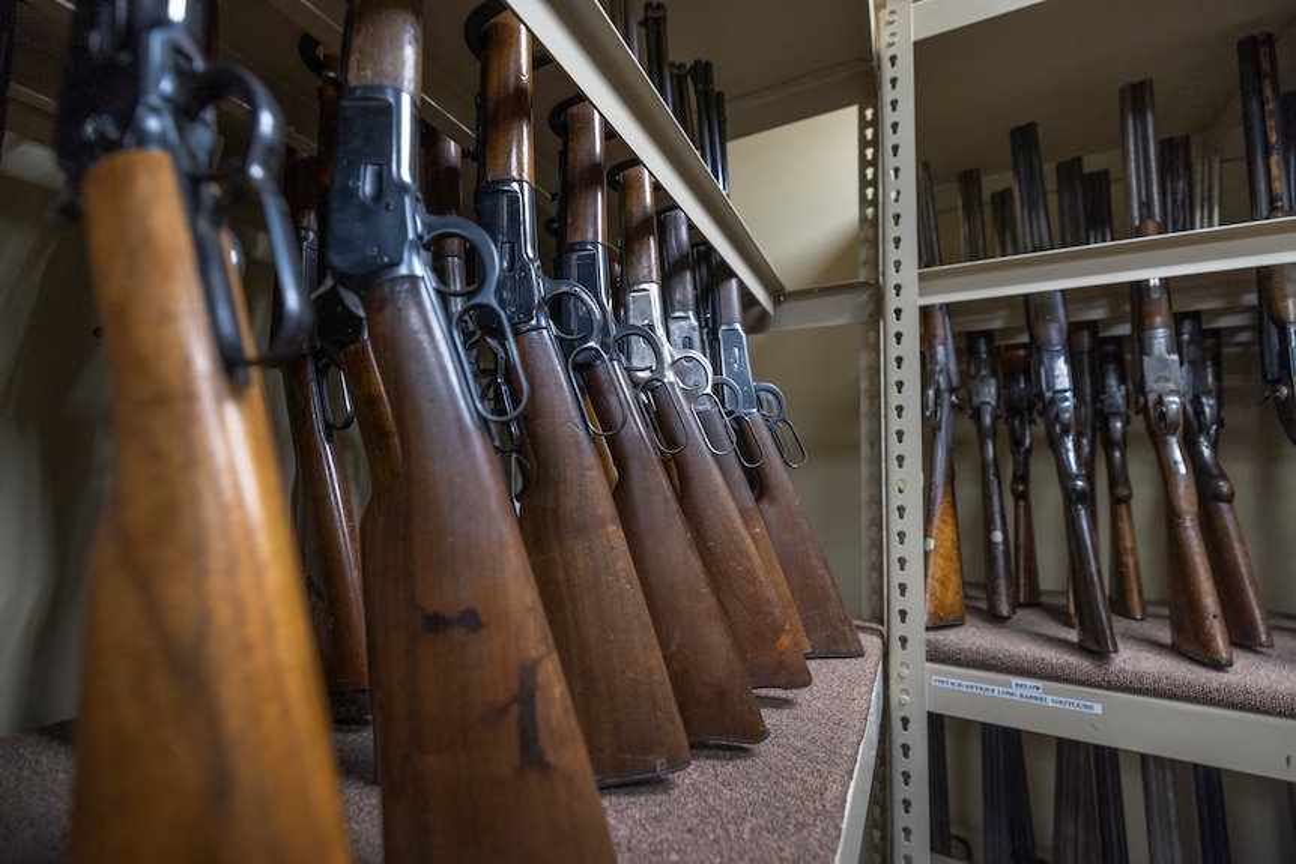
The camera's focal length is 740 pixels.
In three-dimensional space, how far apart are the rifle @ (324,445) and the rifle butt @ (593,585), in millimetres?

Approximately 303 millimetres.

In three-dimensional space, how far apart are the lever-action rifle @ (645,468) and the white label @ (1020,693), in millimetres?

Approximately 688 millimetres.

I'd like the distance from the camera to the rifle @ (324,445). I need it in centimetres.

Approximately 68.0 centimetres.

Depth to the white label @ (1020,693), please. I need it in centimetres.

Approximately 100.5 centimetres.

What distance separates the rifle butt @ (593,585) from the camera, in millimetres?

Approximately 555 millimetres.

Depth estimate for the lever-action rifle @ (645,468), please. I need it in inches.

Approximately 26.3 inches.

